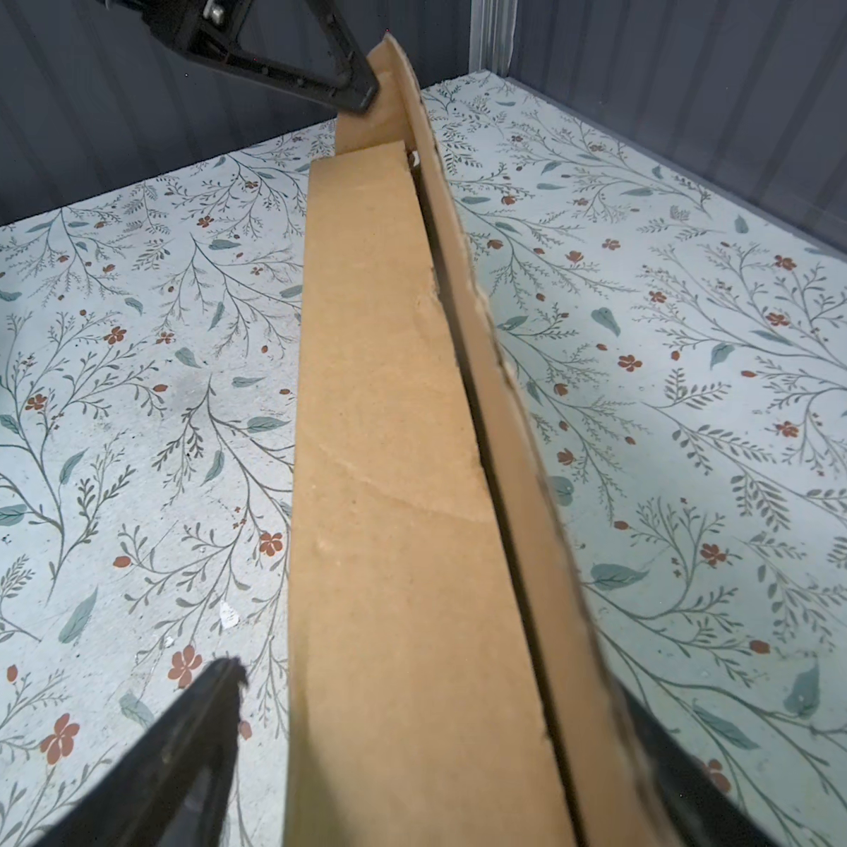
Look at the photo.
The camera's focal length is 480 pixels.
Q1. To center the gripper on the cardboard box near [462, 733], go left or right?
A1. right

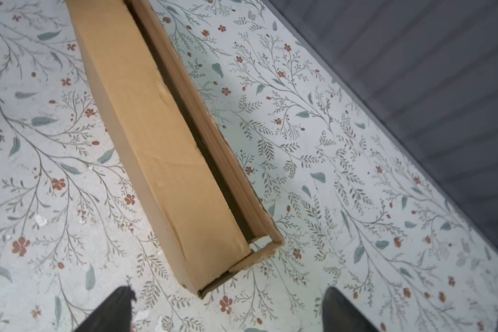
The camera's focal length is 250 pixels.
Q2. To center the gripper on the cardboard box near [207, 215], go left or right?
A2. left

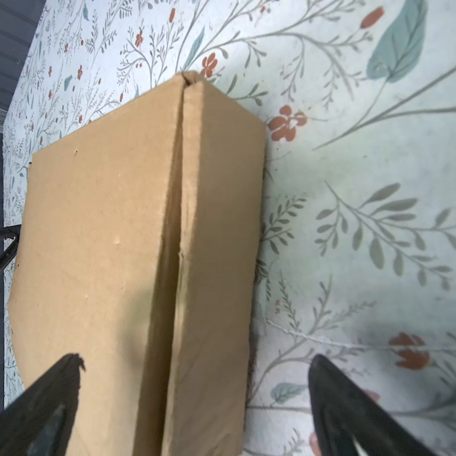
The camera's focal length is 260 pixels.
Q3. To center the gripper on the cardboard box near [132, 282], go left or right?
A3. left

